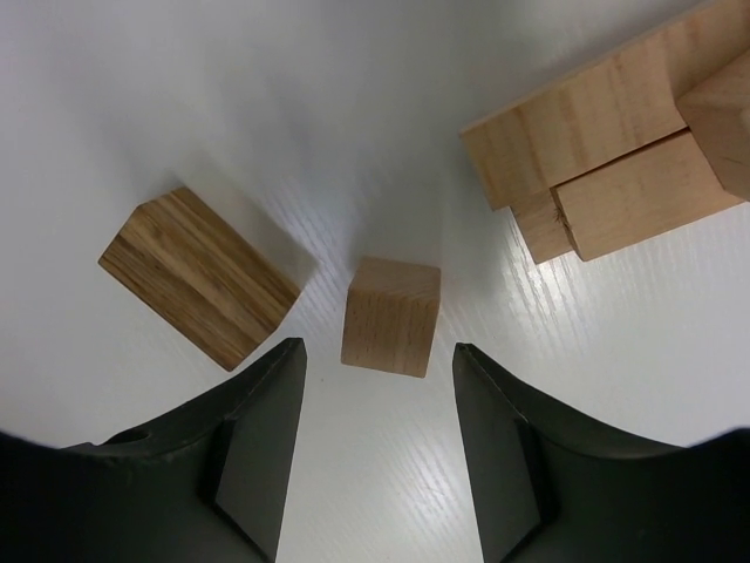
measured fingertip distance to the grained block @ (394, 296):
2 centimeters
